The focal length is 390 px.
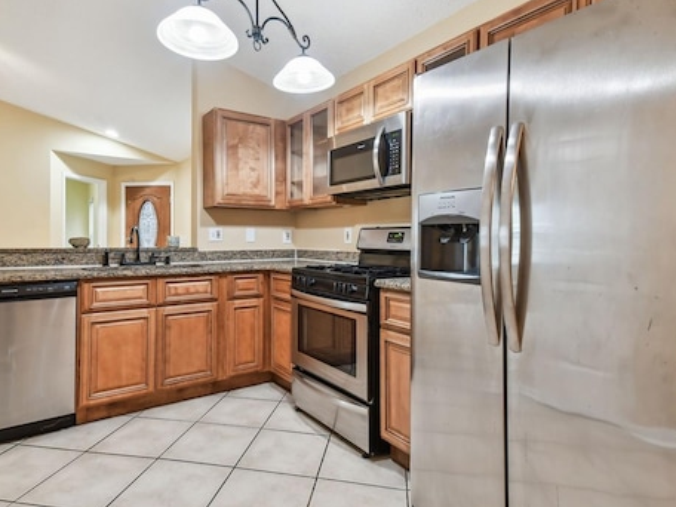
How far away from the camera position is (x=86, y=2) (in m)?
2.52

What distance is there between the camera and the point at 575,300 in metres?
1.10

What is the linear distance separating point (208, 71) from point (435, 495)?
131 inches

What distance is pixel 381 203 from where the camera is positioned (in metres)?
2.84

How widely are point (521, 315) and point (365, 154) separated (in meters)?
1.49

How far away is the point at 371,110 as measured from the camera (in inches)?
98.8

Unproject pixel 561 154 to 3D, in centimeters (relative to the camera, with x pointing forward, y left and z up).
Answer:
(111, -60, 27)

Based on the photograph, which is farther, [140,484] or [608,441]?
[140,484]

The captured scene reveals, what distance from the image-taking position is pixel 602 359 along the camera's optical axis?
1.06m

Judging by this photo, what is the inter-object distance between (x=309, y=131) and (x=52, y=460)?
261cm

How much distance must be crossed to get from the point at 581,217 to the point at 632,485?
666 mm

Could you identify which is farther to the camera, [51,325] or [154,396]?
[154,396]

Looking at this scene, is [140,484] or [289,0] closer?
[140,484]

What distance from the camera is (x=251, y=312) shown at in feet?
9.53

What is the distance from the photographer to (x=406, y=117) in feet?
7.10

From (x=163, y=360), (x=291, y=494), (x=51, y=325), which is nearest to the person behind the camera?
(x=291, y=494)

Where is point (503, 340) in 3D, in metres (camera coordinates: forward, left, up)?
(1.26, -0.50, -0.26)

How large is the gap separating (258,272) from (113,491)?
1588mm

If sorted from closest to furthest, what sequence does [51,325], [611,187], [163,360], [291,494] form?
[611,187]
[291,494]
[51,325]
[163,360]

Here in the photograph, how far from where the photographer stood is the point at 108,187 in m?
6.24

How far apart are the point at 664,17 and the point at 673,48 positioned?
3.3 inches

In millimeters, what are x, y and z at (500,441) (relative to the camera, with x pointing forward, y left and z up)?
(1292, -500, -586)

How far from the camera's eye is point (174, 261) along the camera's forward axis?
308cm
